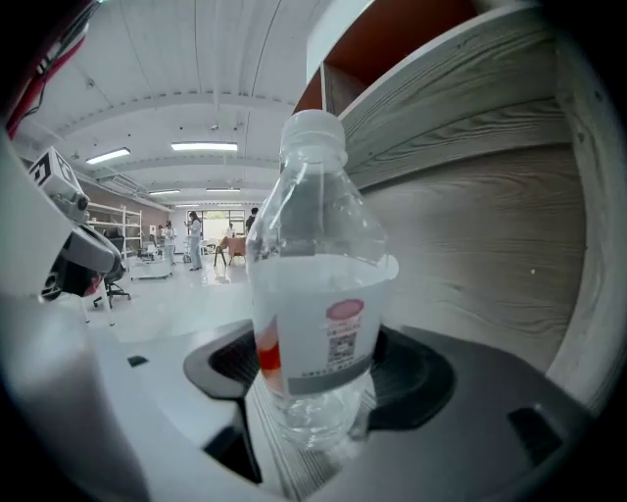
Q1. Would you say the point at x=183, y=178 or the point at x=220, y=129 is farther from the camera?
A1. point at x=183, y=178

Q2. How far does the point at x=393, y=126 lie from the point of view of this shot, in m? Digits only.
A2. 0.21

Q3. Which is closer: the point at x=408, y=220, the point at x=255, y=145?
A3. point at x=408, y=220

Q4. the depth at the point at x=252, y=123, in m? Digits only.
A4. 1.96

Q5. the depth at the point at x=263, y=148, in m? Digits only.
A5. 2.82

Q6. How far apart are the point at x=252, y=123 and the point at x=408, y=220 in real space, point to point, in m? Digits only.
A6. 3.00

